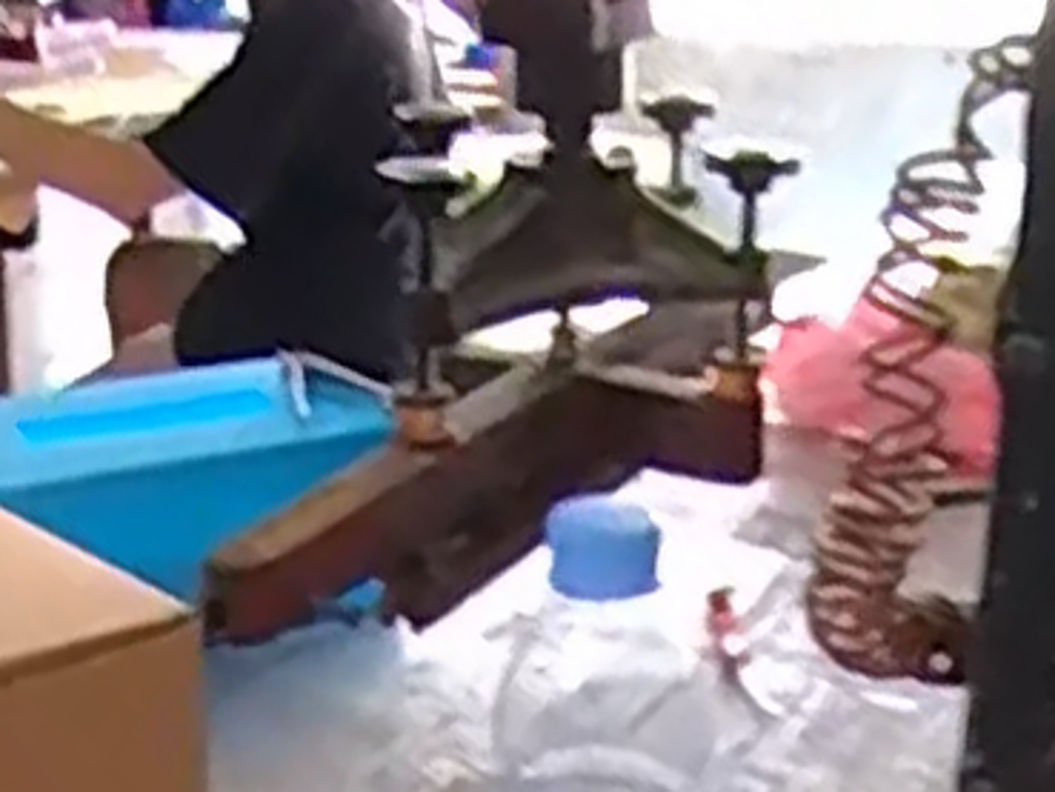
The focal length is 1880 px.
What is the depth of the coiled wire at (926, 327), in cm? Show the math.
Endpoints: (988, 44), (913, 679)
Actual size ~ 14.9 cm
Size in the image = sqrt((988 - 913)**2 + (679 - 44)**2) = 639 px
Distance from the camera = focal length * actual size / size in the image = 1880 * 14.9 / 639 = 43.8 cm
